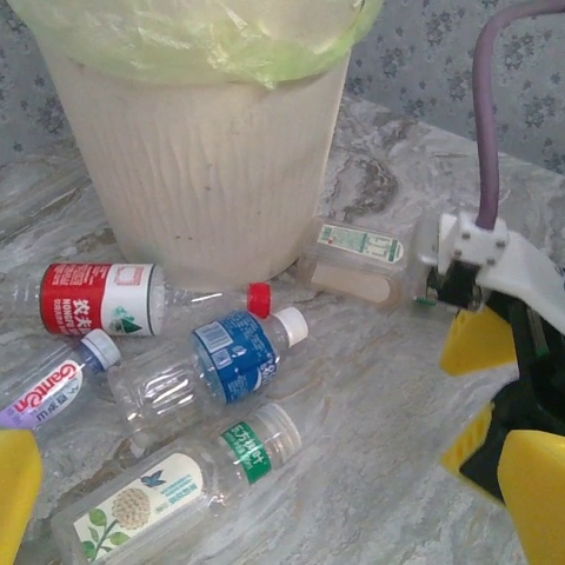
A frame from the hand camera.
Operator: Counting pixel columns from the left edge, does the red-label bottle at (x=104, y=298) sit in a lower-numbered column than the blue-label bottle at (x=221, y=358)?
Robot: yes
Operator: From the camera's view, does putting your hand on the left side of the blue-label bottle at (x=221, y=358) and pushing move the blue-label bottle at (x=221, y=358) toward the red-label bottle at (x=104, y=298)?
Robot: no
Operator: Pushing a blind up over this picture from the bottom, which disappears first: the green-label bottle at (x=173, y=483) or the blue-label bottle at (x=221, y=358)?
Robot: the green-label bottle
